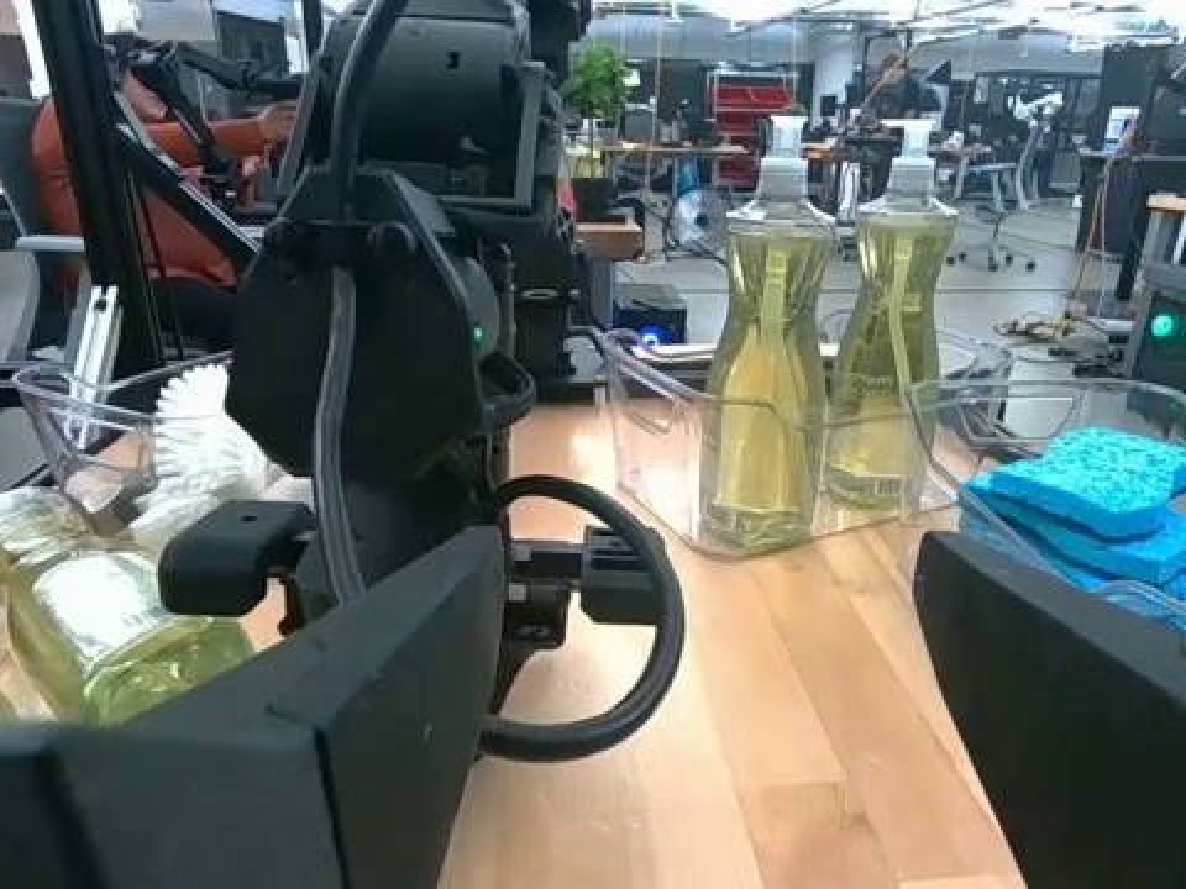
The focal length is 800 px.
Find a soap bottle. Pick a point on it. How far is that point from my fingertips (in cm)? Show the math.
Where the fingertips would meet: at (711, 583), depth: about 10.9 cm
Soap bottle: at (767, 371), depth: about 48.0 cm
Ahead = object depth - fingertip depth = 48.0 - 10.9 = 37.1 cm
Right of the fingertips: about 6.9 cm
Down from the fingertips: about -6.4 cm
Straight-line distance = sqrt(ahead^2 + right^2 + down^2) = sqrt(37.1^2 + 6.9^2 + (-6.4)^2) = 38.3 cm
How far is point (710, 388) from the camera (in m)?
0.51
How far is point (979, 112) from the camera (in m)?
4.26
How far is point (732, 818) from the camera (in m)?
0.32
